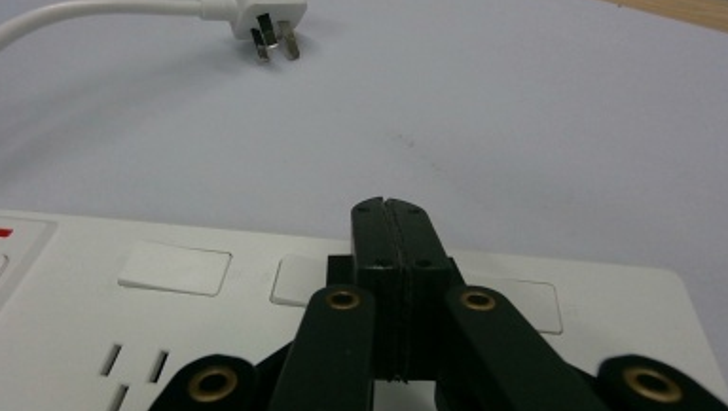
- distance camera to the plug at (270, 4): 201 mm.
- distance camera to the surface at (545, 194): 159 mm.
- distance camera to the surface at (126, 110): 197 mm.
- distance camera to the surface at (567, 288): 108 mm.
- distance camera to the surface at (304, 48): 228 mm.
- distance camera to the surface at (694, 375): 95 mm.
